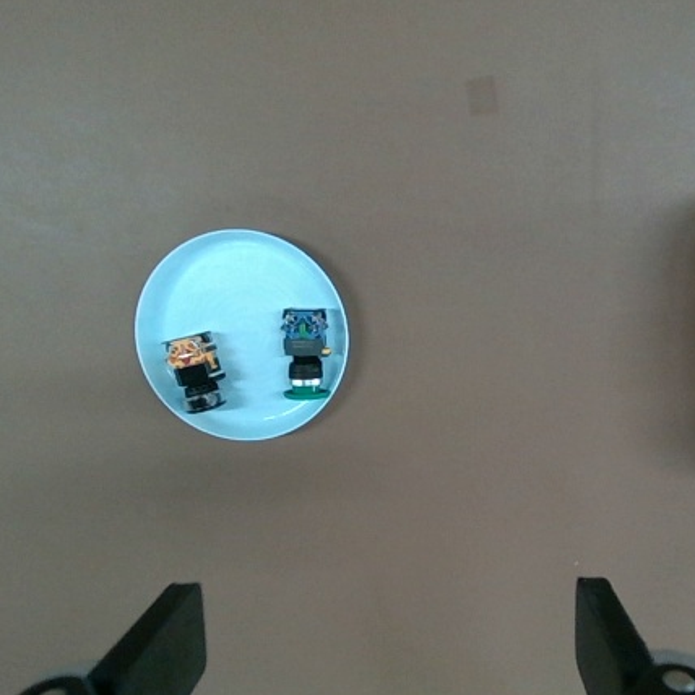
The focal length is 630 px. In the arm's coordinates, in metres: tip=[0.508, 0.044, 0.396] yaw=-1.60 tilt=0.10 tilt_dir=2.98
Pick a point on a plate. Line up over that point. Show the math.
Plate: at (242, 268)
Where the gripper would land: (428, 339)
Error right in the picture ≈ -0.160 m
Error up in the picture ≈ 0.066 m
Picture right, in the arm's axes = (cos(yaw), sin(yaw)) = (cos(-1.60), sin(-1.60)) = (-0.029, -1.000)
Picture up, in the arm's axes = (-sin(yaw), cos(yaw)) = (1.000, -0.029)
Move = error right × picture right + error up × picture up = -0.160 × (-0.029, -1.000) + 0.066 × (1.000, -0.029) = (0.071, 0.158) m
Target = tip + move = (0.508, 0.044) + (0.071, 0.158) = (0.579, 0.202) m
Distance to move = √(0.071² + 0.158²) = 0.173 m
Lined up before the move (within 0.02 m)? 0.173 ≥ 0.02, so no
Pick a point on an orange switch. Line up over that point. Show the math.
Orange switch: at (197, 372)
Where the gripper would land: (428, 339)
Error right in the picture ≈ -0.198 m
Error up in the picture ≈ -0.020 m
Picture right, in the arm's axes = (cos(yaw), sin(yaw)) = (cos(-1.60), sin(-1.60)) = (-0.029, -1.000)
Picture up, in the arm's axes = (-sin(yaw), cos(yaw)) = (1.000, -0.029)
Move = error right × picture right + error up × picture up = -0.198 × (-0.029, -1.000) + (-0.020) × (1.000, -0.029) = (-0.014, 0.199) m
Target = tip + move = (0.508, 0.044) + (-0.014, 0.199) = (0.494, 0.243) m
Distance to move = √((-0.014)² + 0.199²) = 0.199 m
Lined up before the move (within 0.02 m)? 0.199 ≥ 0.02, so no
